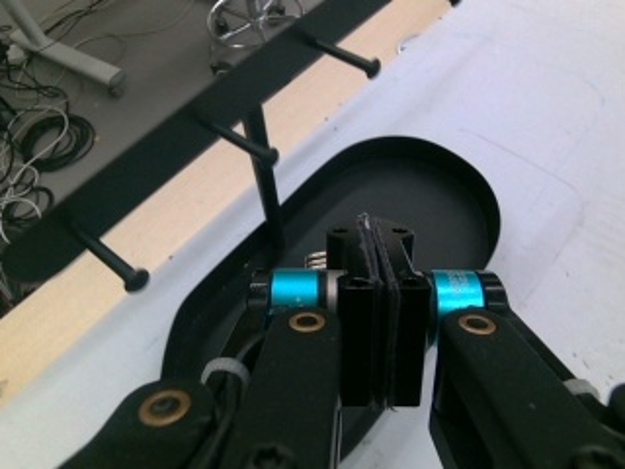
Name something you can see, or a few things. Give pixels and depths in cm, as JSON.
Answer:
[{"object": "tray", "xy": [438, 184], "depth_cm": 37.0}]

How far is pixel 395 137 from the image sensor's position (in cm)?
36.5

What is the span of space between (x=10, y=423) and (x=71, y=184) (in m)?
1.09

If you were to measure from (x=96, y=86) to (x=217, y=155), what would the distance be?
1262 millimetres

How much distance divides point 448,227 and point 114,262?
273mm

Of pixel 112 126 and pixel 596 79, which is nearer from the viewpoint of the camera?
pixel 596 79

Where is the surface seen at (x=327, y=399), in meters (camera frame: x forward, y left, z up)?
(0.055, -0.002, -0.022)

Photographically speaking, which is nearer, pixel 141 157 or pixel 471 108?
pixel 141 157

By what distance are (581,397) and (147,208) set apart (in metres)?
0.40

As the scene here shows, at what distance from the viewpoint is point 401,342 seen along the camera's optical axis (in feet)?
0.27

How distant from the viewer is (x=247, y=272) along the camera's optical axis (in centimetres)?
33.8

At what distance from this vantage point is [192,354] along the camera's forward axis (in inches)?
12.25

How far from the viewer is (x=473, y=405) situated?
5.9 centimetres

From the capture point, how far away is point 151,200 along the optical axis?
0.41 m

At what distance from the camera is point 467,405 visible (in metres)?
0.06

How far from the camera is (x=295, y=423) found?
52mm

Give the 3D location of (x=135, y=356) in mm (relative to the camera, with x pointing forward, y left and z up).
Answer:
(317, 131, -91)

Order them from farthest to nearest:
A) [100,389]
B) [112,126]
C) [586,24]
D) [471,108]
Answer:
1. [112,126]
2. [586,24]
3. [471,108]
4. [100,389]
